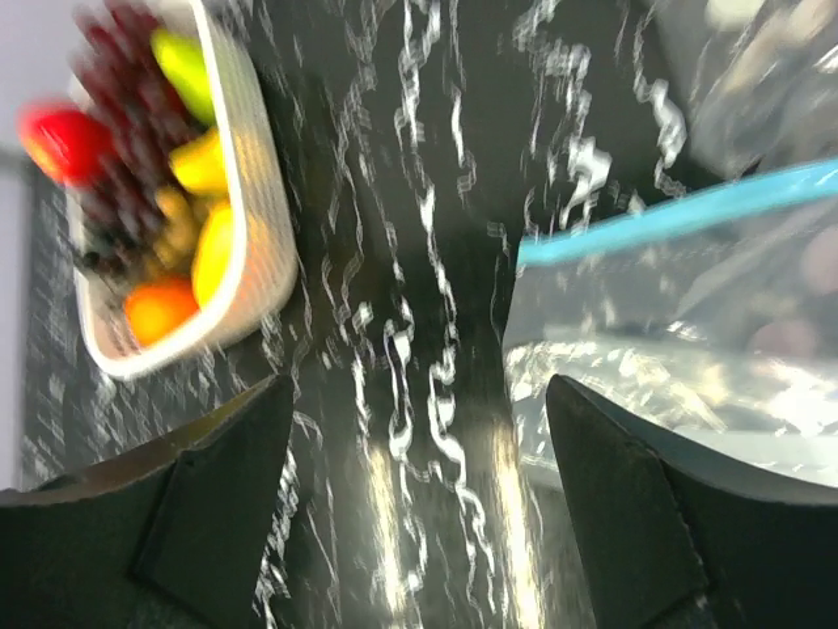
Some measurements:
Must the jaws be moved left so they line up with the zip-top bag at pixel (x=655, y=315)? no
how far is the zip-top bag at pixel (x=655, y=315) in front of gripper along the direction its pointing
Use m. 0.067
